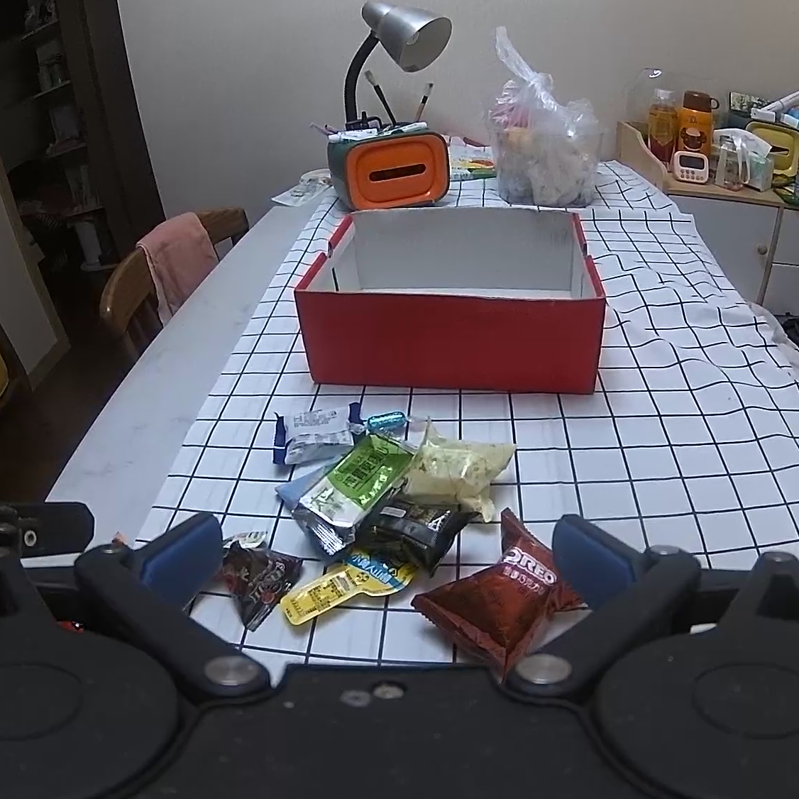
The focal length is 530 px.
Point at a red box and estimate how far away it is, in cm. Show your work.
Pixel: (442, 297)
Edges: (295, 290), (605, 304)
Span in the image = sqrt((605 - 295)^2 + (304 - 290)^2) = 310 px
Actual span: about 27.2 cm
Distance = focal length * actual span / span in the image = 530 * 27.2 / 310 = 46.5 cm
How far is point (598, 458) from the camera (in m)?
0.419
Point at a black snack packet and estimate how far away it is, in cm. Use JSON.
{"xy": [410, 528], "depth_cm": 33.8}
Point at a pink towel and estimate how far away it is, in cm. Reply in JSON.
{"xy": [178, 250], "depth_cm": 91.7}
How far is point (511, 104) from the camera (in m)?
0.782
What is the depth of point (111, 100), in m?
2.227
